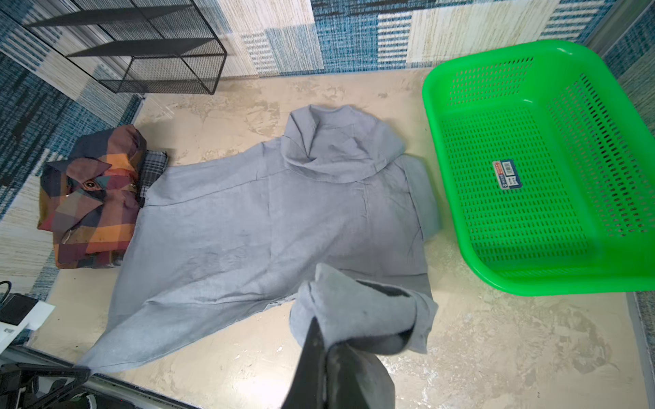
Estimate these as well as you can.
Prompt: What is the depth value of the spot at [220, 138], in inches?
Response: 23.7 in

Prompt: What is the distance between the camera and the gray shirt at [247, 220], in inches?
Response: 19.6 in

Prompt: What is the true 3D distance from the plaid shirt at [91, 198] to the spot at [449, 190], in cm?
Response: 68.6 cm

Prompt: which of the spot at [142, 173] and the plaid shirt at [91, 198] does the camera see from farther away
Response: the spot at [142, 173]

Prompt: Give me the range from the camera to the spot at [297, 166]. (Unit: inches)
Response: 20.3 in

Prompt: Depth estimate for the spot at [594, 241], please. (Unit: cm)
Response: 35.7 cm

